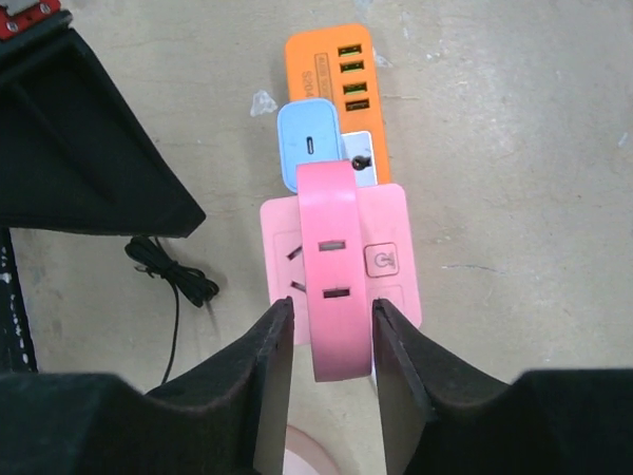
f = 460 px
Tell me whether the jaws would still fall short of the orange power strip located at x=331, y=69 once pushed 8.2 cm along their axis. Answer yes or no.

yes

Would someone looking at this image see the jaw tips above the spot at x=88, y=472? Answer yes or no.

yes

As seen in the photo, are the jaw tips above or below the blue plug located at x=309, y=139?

below

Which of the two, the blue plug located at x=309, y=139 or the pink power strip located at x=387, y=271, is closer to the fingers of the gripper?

the pink power strip

